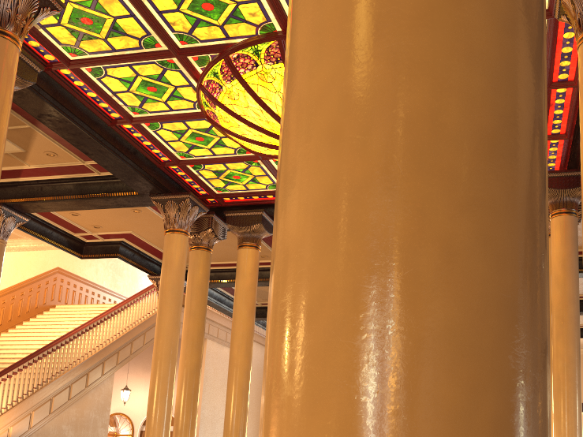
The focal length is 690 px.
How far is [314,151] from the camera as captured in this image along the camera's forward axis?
2.64 feet

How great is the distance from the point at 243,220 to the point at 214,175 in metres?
0.89

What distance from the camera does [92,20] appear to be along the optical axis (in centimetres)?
720

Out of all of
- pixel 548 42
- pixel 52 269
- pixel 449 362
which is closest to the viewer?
pixel 449 362

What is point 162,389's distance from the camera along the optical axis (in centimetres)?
972

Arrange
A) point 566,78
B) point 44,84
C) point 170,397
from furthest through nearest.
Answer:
point 170,397 > point 44,84 > point 566,78

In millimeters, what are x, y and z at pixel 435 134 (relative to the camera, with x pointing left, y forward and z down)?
(-154, 745, -89)

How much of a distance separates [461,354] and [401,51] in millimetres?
343

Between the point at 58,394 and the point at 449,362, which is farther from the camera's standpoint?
the point at 58,394

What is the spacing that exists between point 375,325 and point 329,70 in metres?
0.31

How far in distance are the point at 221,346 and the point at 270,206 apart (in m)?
12.1

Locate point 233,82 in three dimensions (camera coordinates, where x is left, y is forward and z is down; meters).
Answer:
(0.60, 7.57, -1.39)

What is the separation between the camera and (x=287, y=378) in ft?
2.40

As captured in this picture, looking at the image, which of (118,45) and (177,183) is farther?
(177,183)

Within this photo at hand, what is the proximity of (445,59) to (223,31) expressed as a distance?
6.65 meters

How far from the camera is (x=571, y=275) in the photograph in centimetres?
848

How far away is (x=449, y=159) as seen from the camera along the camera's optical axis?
0.74 meters

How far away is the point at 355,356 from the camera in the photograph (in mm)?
684

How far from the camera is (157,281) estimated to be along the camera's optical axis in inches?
595

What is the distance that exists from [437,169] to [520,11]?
0.25 metres

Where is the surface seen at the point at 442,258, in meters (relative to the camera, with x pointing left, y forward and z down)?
(-0.16, 0.70, 0.04)

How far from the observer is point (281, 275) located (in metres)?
0.80

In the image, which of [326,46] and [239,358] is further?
[239,358]
